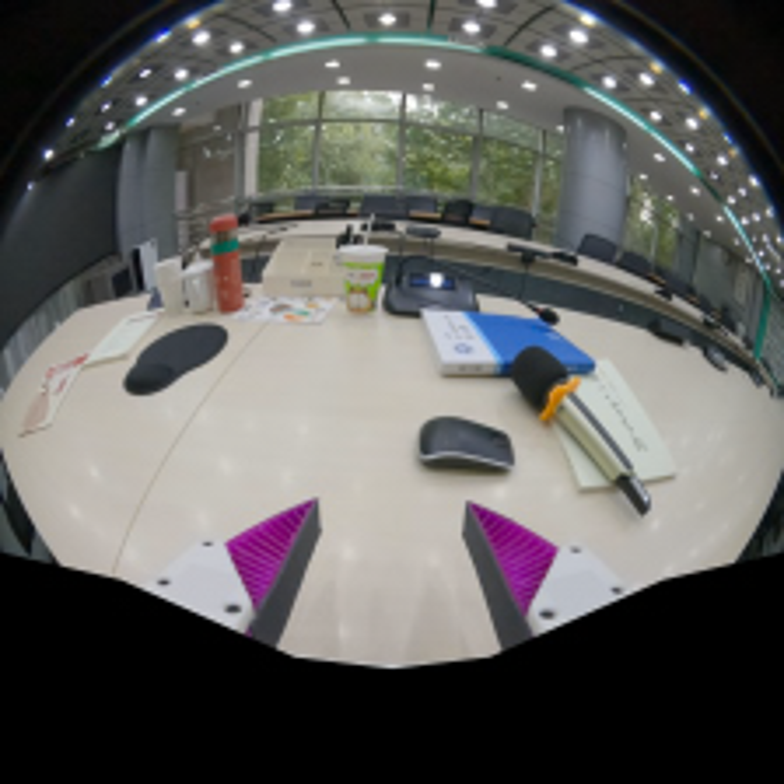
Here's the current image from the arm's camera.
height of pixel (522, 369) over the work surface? 5.2 centimeters
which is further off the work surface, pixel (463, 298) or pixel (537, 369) Pixel (537, 369)
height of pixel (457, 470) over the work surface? 0.0 centimeters
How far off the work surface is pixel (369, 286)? 6.7 centimeters
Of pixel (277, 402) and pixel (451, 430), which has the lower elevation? Pixel (277, 402)
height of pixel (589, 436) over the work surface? 3.5 centimeters
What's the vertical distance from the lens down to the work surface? 24.7 centimeters
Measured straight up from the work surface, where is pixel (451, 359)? 2.7 centimeters
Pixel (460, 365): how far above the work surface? 2.0 centimeters
